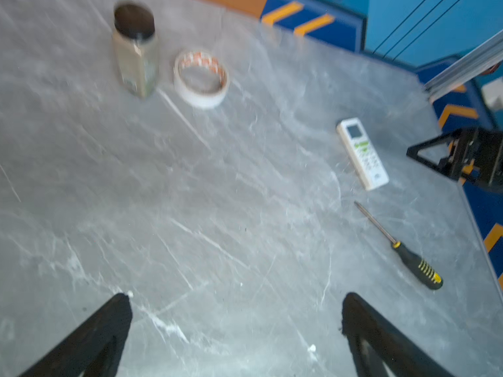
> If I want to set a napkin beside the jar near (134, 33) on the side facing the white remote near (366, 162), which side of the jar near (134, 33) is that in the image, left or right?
right
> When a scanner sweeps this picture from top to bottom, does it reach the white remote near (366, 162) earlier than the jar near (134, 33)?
no
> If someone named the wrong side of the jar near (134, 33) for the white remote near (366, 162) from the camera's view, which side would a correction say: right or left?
right
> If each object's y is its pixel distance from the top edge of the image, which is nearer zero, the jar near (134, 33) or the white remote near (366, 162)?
the jar
